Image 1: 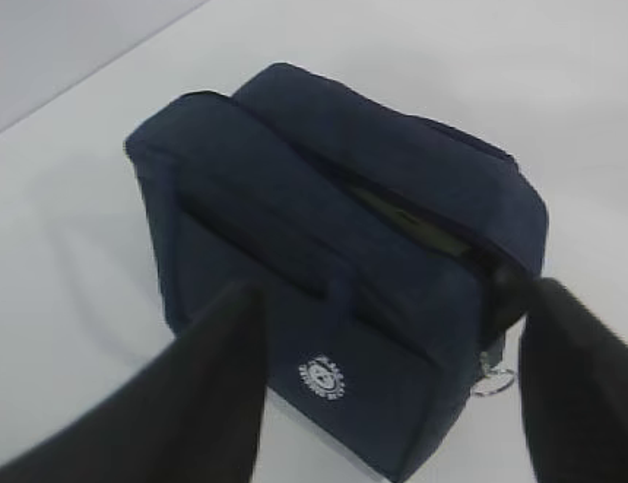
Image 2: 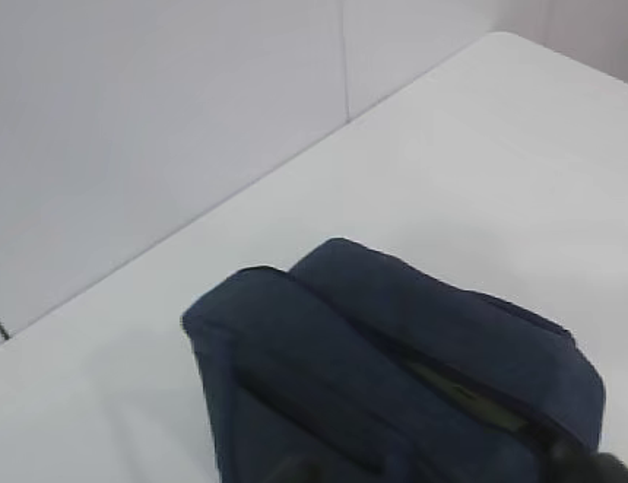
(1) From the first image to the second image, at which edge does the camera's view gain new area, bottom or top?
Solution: top
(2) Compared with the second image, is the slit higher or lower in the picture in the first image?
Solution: higher
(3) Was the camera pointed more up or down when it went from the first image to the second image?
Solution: up
